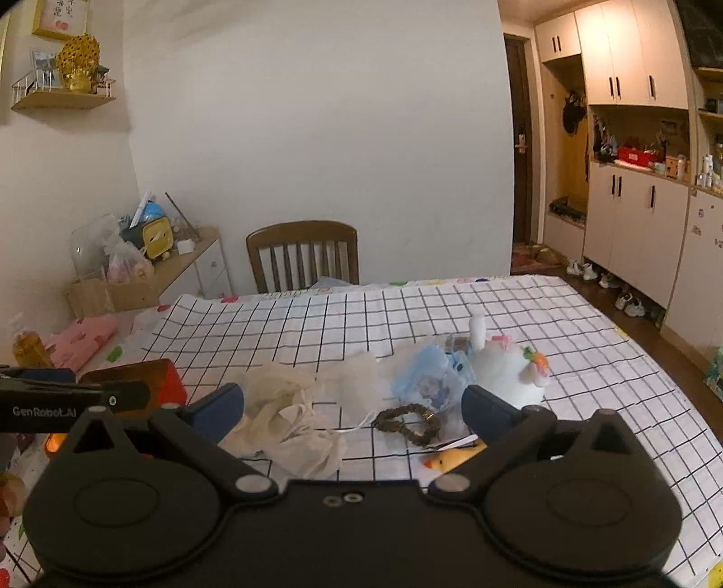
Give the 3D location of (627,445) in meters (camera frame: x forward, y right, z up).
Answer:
(0.059, 0.070, -0.035)

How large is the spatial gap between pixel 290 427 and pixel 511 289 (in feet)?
1.865

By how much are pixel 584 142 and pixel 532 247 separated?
45.66 inches

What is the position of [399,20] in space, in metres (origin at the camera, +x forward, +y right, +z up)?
(0.978, 0.183, 1.160)

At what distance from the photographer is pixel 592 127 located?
72.81 inches

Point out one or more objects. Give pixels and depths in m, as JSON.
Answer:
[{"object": "crumpled cream cloth", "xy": [289, 416], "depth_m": 0.400}, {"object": "yellow duck toy", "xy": [447, 459], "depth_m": 0.347}, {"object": "scrunchie", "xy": [409, 423], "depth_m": 0.411}, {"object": "white plush toy", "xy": [508, 368], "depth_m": 0.366}, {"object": "pink folded cloth", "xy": [86, 341], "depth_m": 0.632}]

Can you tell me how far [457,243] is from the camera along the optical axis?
4.740 ft

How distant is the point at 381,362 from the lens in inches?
20.46

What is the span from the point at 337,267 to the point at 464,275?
24.17 inches

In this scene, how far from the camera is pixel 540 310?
2.021ft

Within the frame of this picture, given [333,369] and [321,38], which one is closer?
[333,369]

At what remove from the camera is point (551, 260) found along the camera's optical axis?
8.659ft

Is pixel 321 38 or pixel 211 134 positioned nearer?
pixel 321 38

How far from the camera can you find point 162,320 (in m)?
0.716

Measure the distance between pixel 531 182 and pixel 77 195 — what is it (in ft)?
11.223

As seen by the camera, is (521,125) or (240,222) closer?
(240,222)

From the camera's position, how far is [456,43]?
1025 mm

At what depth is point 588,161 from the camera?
80.09 inches
